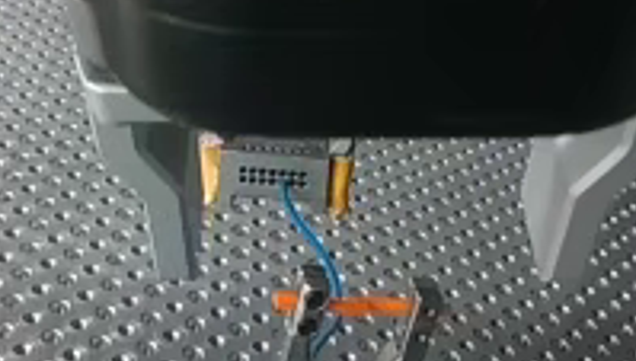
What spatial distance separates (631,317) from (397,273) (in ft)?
0.413

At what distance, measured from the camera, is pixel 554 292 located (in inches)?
20.33

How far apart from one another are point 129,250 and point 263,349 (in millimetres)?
88

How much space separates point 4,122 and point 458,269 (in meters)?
0.265

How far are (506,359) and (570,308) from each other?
0.219 ft

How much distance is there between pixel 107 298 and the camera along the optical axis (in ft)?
1.425

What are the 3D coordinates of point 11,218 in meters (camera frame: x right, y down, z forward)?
(-0.150, 0.019, 0.471)

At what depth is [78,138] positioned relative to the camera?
548 millimetres

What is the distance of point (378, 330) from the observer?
1.500 feet

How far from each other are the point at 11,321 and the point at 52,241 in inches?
2.55

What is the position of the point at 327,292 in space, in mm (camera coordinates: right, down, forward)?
(2, 22, 192)

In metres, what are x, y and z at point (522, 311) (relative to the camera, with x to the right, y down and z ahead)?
(0.104, 0.067, 0.495)

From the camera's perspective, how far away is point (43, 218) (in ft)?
1.563

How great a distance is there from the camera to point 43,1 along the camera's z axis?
0.698 metres

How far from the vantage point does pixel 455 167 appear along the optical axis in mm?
615

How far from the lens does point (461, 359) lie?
45.1 cm

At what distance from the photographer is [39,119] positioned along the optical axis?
0.556 m
